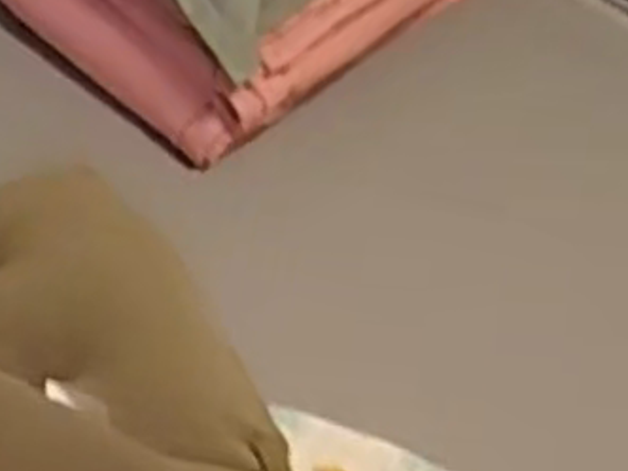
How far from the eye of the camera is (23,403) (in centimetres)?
86.5

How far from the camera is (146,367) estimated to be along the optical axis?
3.811 ft

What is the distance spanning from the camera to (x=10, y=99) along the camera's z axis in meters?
1.474

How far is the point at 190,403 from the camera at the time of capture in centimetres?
117.0

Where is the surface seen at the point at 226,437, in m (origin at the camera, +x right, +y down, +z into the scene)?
(-0.081, 0.182, 1.171)

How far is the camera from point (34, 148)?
4.761ft

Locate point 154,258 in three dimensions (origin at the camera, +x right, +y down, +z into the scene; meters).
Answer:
(-0.148, 0.021, 1.180)

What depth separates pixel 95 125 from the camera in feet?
4.823

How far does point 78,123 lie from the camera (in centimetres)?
147.0

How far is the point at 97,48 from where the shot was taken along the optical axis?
1.484 meters

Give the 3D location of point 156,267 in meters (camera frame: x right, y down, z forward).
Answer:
(-0.146, 0.030, 1.178)

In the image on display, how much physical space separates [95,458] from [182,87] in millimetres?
685

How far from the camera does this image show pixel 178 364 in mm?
1171
